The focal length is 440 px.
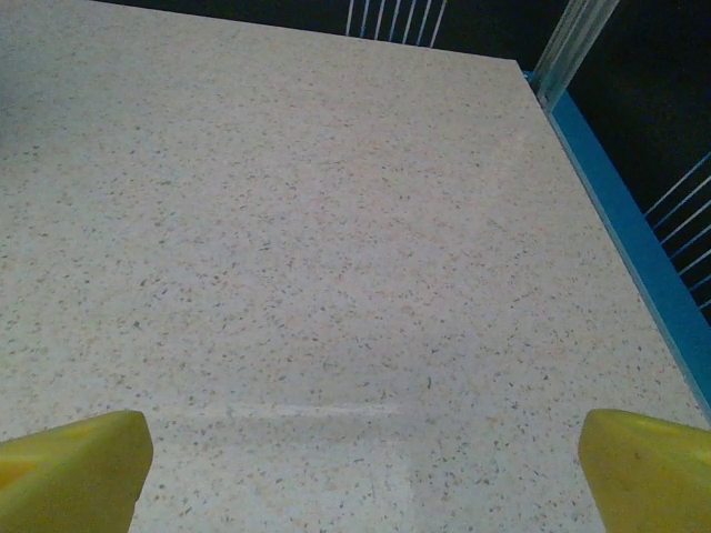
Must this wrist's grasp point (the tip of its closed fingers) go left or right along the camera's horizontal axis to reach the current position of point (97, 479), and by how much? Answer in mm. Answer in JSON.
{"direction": "left", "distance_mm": 47}

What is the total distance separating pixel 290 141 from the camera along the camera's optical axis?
402 millimetres

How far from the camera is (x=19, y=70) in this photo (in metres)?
0.40

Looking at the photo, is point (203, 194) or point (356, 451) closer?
point (356, 451)

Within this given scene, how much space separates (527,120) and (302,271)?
1.119ft

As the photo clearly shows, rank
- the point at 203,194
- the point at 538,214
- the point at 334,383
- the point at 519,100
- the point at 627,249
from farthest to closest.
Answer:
the point at 519,100
the point at 627,249
the point at 538,214
the point at 203,194
the point at 334,383

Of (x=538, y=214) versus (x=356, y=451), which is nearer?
(x=356, y=451)

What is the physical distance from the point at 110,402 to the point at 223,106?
0.29 m

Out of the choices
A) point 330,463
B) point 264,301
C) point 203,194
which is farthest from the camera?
point 203,194

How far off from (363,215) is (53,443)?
30.4 centimetres

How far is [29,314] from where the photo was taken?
265 millimetres

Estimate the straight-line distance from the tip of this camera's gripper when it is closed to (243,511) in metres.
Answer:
0.17

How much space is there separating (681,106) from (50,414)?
0.56 meters

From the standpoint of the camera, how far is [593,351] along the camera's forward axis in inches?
12.66

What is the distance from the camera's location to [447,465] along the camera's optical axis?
0.26 metres

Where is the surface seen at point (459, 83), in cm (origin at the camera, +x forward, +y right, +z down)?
(51.9, 12.2, -22.4)

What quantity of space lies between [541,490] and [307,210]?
0.834 feet

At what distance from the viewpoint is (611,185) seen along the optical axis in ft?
1.56

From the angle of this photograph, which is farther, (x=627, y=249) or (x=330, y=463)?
(x=627, y=249)

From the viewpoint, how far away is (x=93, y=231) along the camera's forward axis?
30.8 centimetres

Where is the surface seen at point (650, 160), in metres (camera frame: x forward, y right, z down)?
(0.438, 0.298, -0.112)

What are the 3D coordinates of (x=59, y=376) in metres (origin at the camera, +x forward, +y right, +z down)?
(0.246, -0.171, 0.061)

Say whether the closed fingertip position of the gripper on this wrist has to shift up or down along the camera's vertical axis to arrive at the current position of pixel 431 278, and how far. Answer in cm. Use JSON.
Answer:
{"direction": "up", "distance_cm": 2.9}

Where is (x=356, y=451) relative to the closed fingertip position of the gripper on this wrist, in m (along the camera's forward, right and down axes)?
(0.158, -0.002, 0.070)

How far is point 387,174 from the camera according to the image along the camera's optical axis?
1.307 ft

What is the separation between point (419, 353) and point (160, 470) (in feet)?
0.55

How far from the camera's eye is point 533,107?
1.697 ft
